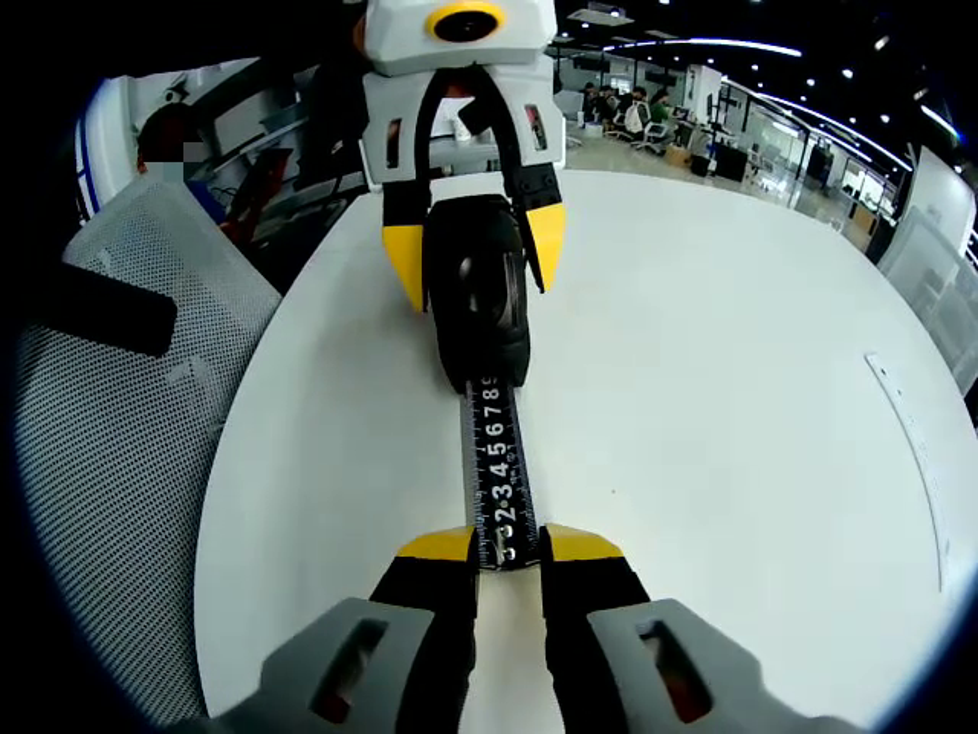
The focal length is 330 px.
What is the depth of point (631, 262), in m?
0.254
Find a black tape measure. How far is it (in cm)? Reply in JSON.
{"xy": [508, 534], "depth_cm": 11.3}
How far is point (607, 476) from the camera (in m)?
0.140
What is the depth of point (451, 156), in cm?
80.0
